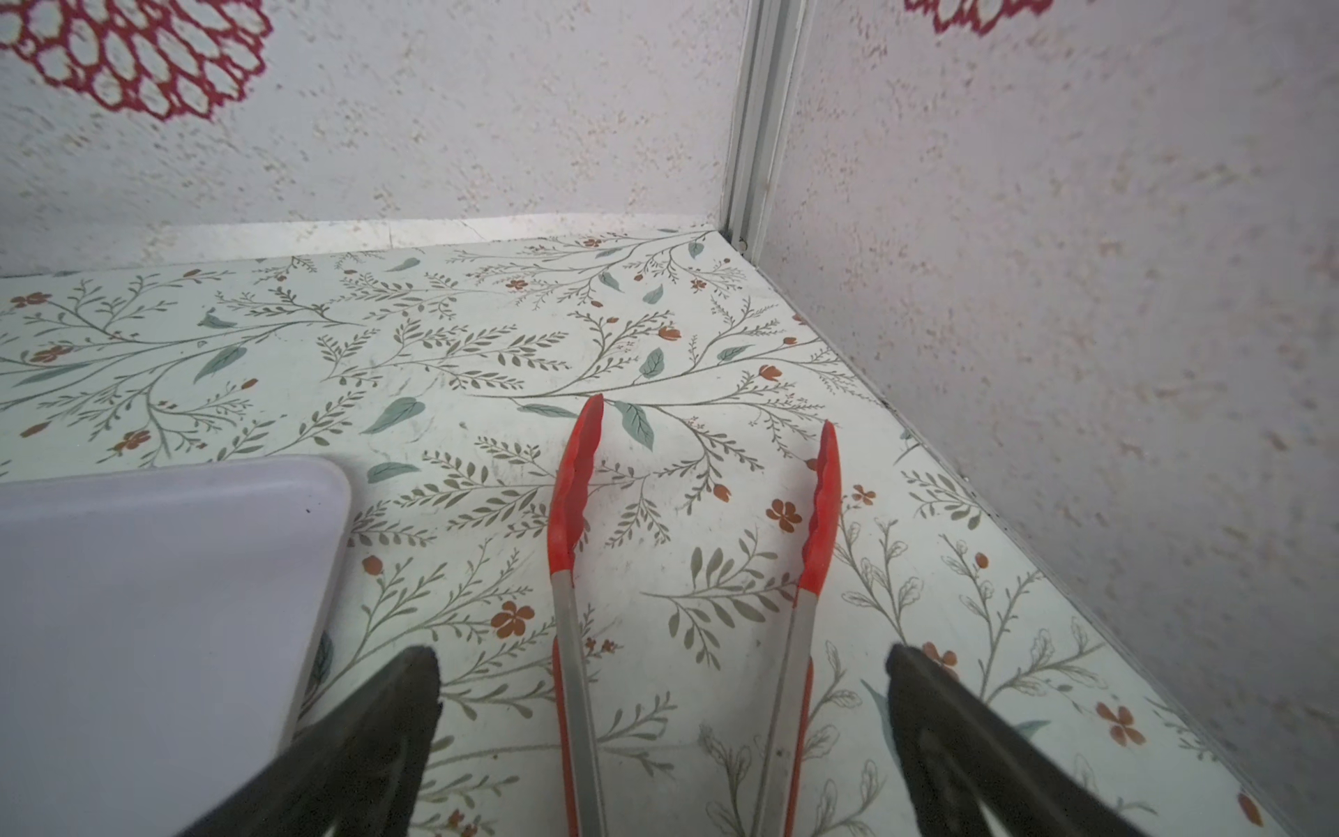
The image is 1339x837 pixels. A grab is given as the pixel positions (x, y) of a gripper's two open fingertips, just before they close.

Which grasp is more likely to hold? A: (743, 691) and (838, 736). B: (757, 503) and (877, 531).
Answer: B

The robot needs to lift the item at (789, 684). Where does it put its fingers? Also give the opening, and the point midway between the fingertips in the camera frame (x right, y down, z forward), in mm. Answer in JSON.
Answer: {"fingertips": [[775, 538], [851, 566]], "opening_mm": 33, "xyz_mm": [64, 60, 205]}

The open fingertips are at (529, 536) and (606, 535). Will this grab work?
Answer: Yes

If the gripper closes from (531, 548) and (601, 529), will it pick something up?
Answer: Yes

